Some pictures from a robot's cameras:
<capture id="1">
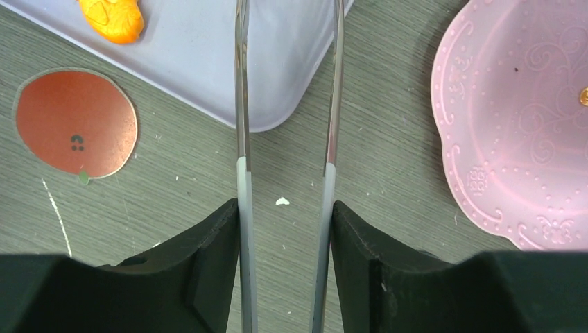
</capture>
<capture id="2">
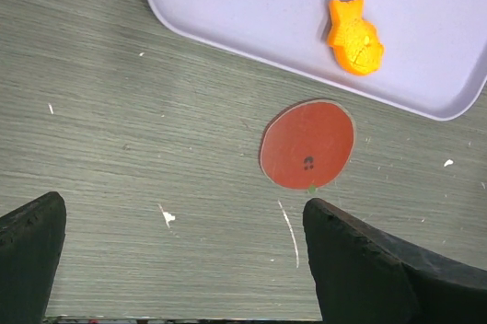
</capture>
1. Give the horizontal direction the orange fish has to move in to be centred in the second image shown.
left
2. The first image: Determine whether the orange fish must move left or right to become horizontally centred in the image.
right
